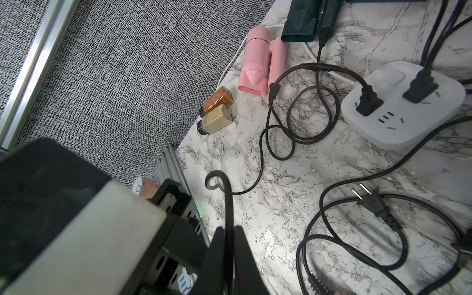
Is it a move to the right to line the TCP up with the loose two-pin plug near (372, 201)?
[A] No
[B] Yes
B

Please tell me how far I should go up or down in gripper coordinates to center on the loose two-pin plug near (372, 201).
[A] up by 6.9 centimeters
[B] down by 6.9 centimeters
B

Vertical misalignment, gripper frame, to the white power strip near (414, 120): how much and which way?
Up by 2.0 centimeters.

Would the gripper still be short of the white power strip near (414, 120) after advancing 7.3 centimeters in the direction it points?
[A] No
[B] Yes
B

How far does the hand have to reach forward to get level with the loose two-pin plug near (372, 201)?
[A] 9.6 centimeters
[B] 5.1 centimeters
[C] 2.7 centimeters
A

